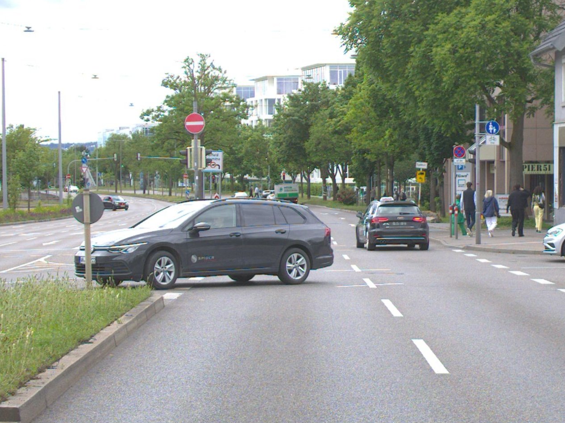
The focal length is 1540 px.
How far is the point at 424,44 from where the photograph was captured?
202 feet

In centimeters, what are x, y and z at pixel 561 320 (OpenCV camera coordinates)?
(345, 134, 1889)

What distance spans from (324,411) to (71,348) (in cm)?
302

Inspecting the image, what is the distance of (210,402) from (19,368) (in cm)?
140

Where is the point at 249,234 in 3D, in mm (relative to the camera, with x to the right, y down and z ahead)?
(-544, 383, 25417)

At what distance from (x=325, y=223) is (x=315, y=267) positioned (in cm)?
77

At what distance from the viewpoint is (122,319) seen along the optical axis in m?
16.0

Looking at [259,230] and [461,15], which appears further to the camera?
[461,15]

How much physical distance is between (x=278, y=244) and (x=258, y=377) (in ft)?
42.6

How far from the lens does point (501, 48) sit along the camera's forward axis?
5775 centimetres

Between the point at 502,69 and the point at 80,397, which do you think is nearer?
the point at 80,397

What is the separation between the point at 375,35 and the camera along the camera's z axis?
63557 mm

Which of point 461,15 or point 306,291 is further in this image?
point 461,15

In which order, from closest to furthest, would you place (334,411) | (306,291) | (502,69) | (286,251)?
(334,411)
(306,291)
(286,251)
(502,69)

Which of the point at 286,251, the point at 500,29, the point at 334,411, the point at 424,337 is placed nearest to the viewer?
the point at 334,411

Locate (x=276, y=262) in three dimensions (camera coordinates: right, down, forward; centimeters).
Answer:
(-10, 85, 2565)

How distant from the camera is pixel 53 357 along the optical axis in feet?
39.8

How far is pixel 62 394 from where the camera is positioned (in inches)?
436

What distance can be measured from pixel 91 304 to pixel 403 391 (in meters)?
5.87

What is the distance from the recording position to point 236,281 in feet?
88.2

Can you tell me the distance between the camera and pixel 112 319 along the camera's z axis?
15839 millimetres

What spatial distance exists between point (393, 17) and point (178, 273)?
38.5 m

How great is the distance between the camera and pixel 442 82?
60135 millimetres
